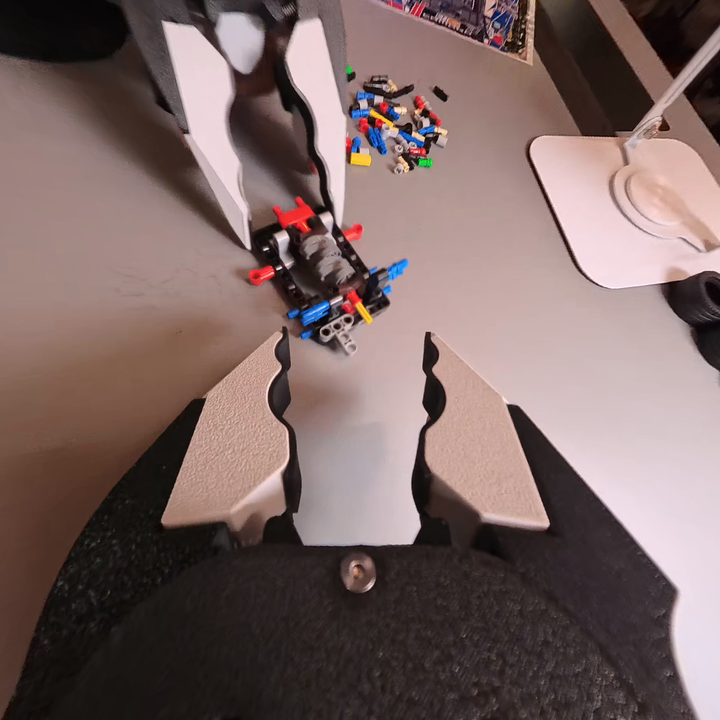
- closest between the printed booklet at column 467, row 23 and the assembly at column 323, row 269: assembly
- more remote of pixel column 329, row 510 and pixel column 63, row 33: pixel column 63, row 33
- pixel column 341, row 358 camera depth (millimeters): 197
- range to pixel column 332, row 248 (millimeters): 184
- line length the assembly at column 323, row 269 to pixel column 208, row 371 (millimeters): 92
